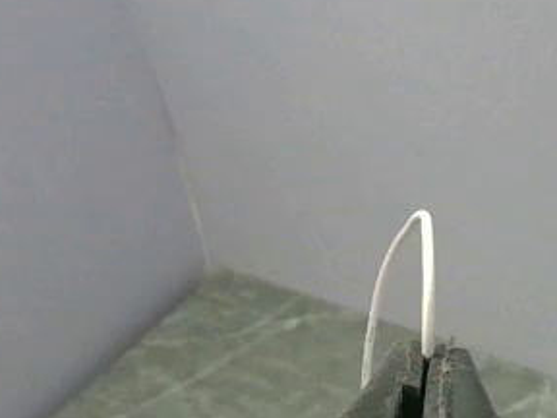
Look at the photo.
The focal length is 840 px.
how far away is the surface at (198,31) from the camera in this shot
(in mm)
about 824 millimeters
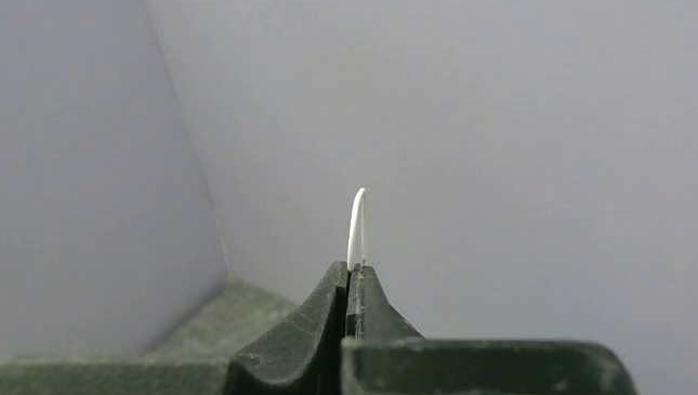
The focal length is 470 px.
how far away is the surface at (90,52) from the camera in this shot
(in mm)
about 650 millimeters
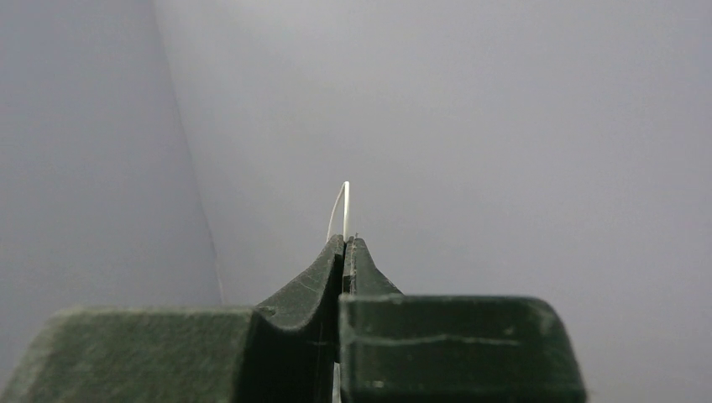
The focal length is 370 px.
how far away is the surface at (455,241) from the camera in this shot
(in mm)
about 579 millimeters
